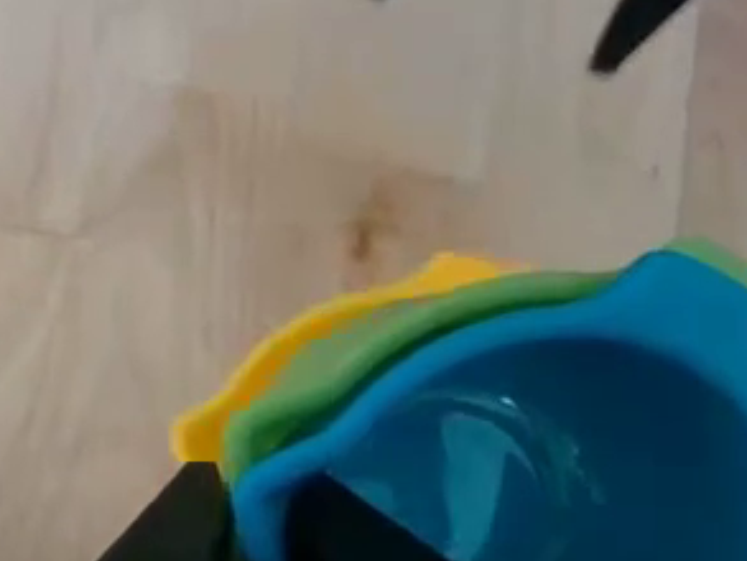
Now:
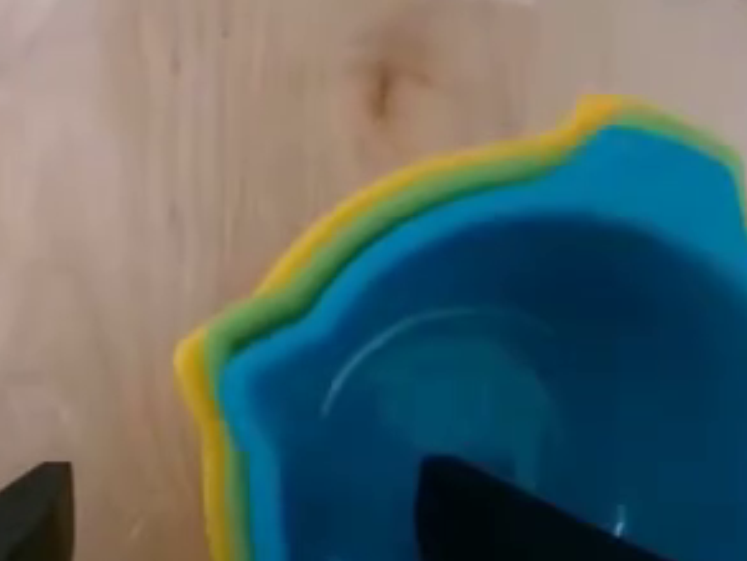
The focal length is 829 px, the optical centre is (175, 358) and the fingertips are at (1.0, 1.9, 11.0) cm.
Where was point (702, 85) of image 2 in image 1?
[612, 238]
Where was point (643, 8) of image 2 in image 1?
[565, 181]
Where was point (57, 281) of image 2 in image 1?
[122, 372]
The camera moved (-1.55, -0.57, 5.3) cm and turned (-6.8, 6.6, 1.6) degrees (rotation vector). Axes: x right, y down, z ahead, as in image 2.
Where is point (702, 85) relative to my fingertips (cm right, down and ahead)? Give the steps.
Match in image 1: (612, 238)
Lens distortion: small
With the camera's turn undone = (612, 238) rotated by (6.8, -6.6, -1.6) degrees = (501, 134)
Disparity in x = 501 - 702 = -201 px
Pixels from centre = 501 - 175 = 326 px
Depth = (focal length · move right - pixels from centre · move ahead) / disparity = (829 · (-1.55) - 326 · 5.3) / (-201) = (-1284.95 - 1727.8) / (-201) = -3012.75 / (-201) = 15.0 cm
Right of the camera ≈ 9.7 cm
Down from the camera ≈ -5.0 cm
Offset = (right, down, depth) - fingertips = (9.7, -5.0, 15.0) - (1.0, 1.9, 11.0) = (8.7, -6.9, 4.0) cm
Would closing now pinch that exact spot? no
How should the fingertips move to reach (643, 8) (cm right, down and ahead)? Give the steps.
Match in image 1: (565, 181)
Lens distortion: small
With the camera's turn undone = (565, 181) rotated by (6.8, -6.6, -1.6) degrees = (458, 76)
Disparity in x = 458 - 643 = -185 px
Pixels from centre = 458 - 175 = 283 px
Depth = (focal length · move right - pixels from centre · move ahead) / disparity = (829 · (-1.55) - 283 · 5.3) / (-185) = (-1284.95 - 1499.9) / (-185) = -2784.85 / (-185) = 15.1 cm
Right of the camera = (x - centre x) · depth / focal length = (643 - 175) · 15.1 / 829 = 8.5 cm
Down from the camera = (y - centre y) · depth / focal length = (8 - 358) · 15.1 / 829 = -6.4 cm
Offset = (right, down, depth) - fingertips = (8.5, -6.4, 15.1) - (1.0, 1.9, 11.0) = (7.5, -8.3, 4.1) cm
Would closing now pinch that exact spot? no
